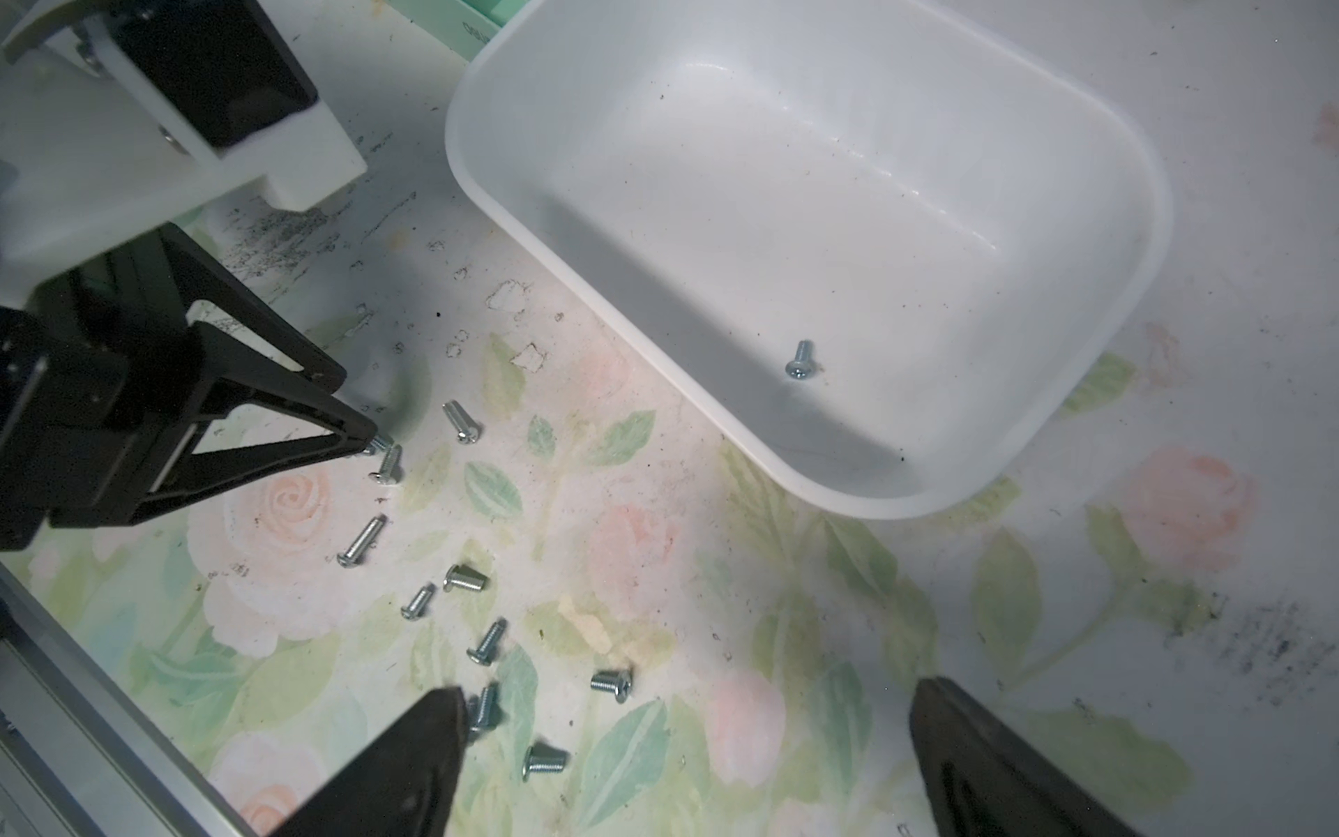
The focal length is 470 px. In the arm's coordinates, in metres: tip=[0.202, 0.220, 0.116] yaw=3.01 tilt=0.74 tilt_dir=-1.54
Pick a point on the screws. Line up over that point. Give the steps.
Screws: pixel (490, 645)
Going straight down, the gripper lands at: (712, 632)
Error right in the image ≈ -0.096 m
Error up in the image ≈ -0.007 m
Image right, in the arm's axes = (cos(yaw), sin(yaw)) = (cos(3.01), sin(3.01)) = (-0.991, 0.131)
Image up, in the arm's axes = (-sin(yaw), cos(yaw)) = (-0.131, -0.991)
Move = error right * image right + error up * image up = -0.096 * (-0.991, 0.131) + (-0.007) * (-0.131, -0.991) = (0.096, -0.006) m
New position = tip + move = (0.202, 0.220) + (0.096, -0.006) = (0.298, 0.214) m
Distance to move = sqrt(0.096^2 + (-0.006)^2) = 0.096 m
Lined up already (within 0.02 m)? 0.096 >= 0.02, so no
